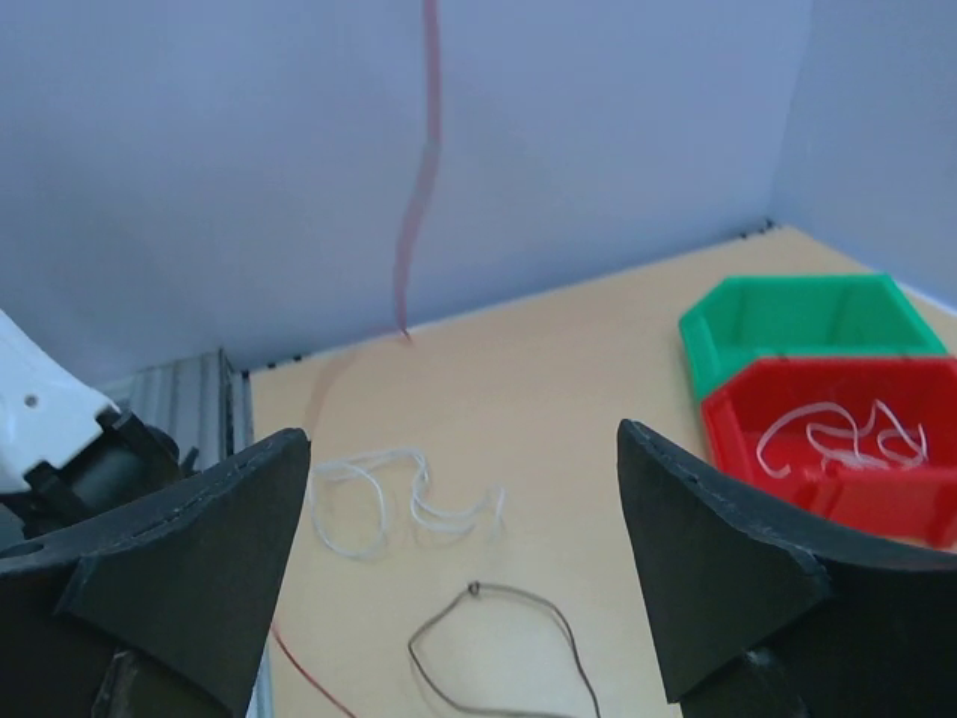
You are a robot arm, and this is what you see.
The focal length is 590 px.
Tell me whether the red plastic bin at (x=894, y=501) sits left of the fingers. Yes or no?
no
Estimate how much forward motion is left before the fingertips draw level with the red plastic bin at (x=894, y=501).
Approx. 93 mm.
